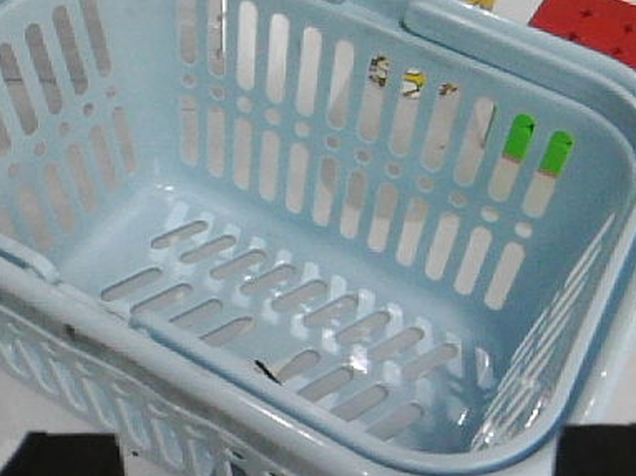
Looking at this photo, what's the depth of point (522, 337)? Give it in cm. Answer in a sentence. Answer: Point (522, 337) appears at a camera distance of 43.9 cm.
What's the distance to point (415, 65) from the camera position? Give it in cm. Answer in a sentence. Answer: Relative to the camera, point (415, 65) sits at a depth of 39.0 cm.
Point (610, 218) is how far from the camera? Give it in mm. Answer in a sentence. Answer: In camera coordinates, point (610, 218) has a depth of 347 mm.
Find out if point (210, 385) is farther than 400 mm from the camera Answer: nope
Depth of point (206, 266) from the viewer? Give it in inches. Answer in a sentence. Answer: The camera is separated from point (206, 266) by 19.6 in.
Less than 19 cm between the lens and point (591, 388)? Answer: nope
